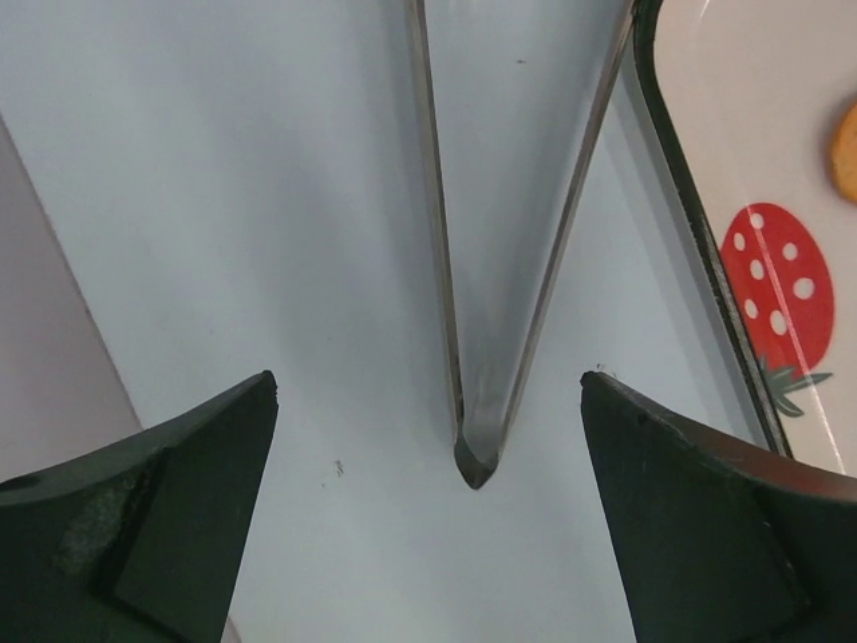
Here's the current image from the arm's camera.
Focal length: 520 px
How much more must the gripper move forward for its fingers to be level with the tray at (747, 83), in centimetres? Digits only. 10.3
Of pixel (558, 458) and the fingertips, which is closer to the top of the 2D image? The fingertips
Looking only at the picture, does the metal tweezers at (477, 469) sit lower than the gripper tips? Yes
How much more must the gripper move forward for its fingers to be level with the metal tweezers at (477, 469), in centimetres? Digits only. 2.1
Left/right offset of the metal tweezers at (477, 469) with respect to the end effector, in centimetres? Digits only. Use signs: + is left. -2.2
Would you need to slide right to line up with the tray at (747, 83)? Yes
